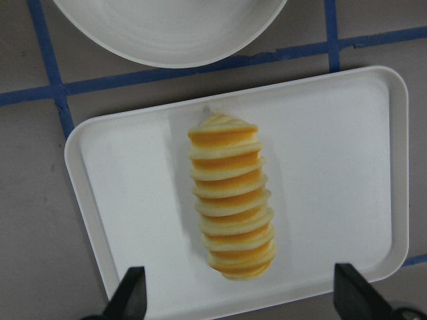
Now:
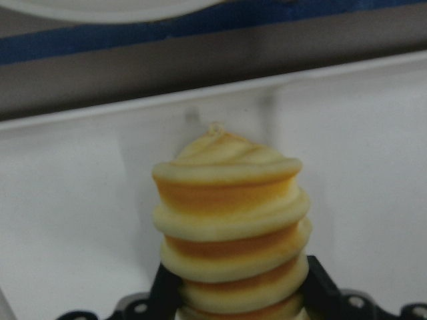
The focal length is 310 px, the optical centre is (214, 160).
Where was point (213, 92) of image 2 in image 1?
[217, 97]
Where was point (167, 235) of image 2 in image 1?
[196, 160]
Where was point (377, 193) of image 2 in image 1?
[303, 150]
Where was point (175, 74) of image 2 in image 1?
[199, 90]
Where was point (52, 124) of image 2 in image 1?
[140, 115]
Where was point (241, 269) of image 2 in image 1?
[233, 173]
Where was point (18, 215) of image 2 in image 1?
[116, 165]
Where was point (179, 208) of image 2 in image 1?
[204, 146]
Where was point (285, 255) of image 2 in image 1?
[253, 167]
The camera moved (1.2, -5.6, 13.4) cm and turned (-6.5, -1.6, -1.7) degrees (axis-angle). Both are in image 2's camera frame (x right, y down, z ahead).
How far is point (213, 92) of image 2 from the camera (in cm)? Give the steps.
In image 1: (217, 97)
Lens distortion: small
Corrected for the turn = (217, 97) rotated by (6.5, 1.6, 1.7) degrees = (228, 60)
Shift in y = 60 - 92 = -32 px
Pixels from centre = 60 - 160 = -100 px
Depth = (focal length * move down - pixels from centre * move ahead) / shift = (310 * (-5.6) - (-100) * 13.4) / (-32) = (-1736 - (-1340)) / (-32) = -396 / (-32) = 12.4 cm
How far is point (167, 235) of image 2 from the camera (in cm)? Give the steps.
In image 1: (196, 160)
Lens distortion: small
Corrected for the turn = (196, 160) rotated by (6.5, 1.6, 1.7) degrees = (205, 124)
Shift in y = 124 - 235 = -111 px
Pixels from centre = 124 - 160 = -36 px
Depth = (focal length * move down - pixels from centre * move ahead) / shift = (310 * (-5.6) - (-36) * 13.4) / (-111) = (-1736 - (-482.4)) / (-111) = -1253.6 / (-111) = 11.3 cm
